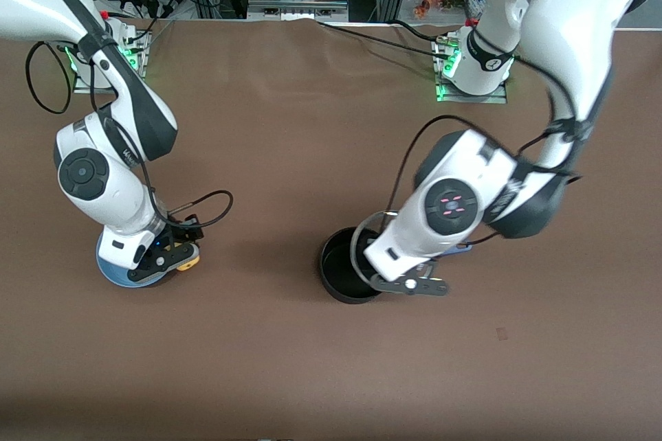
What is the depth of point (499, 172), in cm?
57.2
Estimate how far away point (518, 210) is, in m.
0.573
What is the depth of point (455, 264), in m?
1.095
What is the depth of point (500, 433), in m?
0.971
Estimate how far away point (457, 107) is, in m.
1.234
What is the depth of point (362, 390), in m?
1.000
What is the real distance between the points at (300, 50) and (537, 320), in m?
0.949
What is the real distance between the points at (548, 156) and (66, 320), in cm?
101.8
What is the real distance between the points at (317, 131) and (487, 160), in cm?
69.1
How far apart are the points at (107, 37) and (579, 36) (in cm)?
61.4
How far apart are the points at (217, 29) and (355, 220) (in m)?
0.708
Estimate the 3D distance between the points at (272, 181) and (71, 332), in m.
0.606
